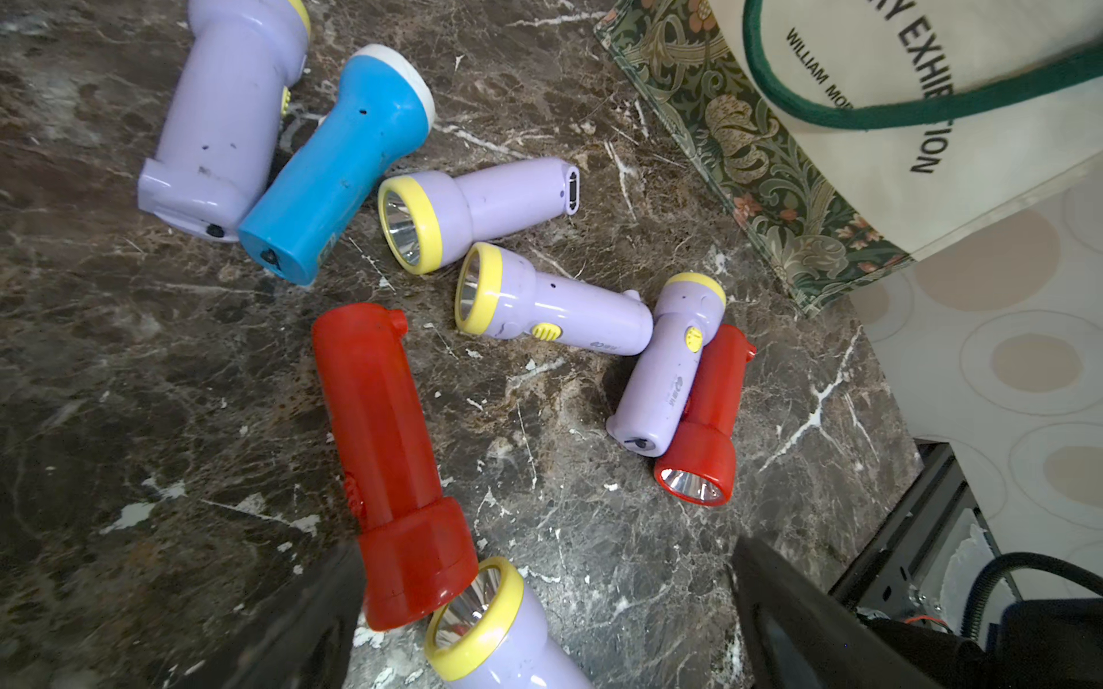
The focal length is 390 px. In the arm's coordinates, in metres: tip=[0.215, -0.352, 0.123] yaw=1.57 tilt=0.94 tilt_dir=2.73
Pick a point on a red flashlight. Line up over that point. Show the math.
Red flashlight: at (387, 441)
Where the gripper would land: (460, 538)
Offset right in the picture: about -0.032 m
Offset up in the picture: about 0.035 m
Picture right, in the arm's axes = (cos(yaw), sin(yaw)) = (cos(1.57), sin(1.57)) = (0.001, 1.000)
Picture up, in the arm's axes = (-sin(yaw), cos(yaw)) = (-1.000, 0.001)
Move = offset right * picture right + offset up * picture up = -0.032 * (0.001, 1.000) + 0.035 * (-1.000, 0.001) = (-0.035, -0.032) m
Target = tip + move = (0.215, -0.352) + (-0.035, -0.032) = (0.180, -0.384) m
Length of the move = sqrt((-0.035)^2 + (-0.032)^2) = 0.047 m
Lined up already (within 0.02 m)? 0.047 >= 0.02, so no
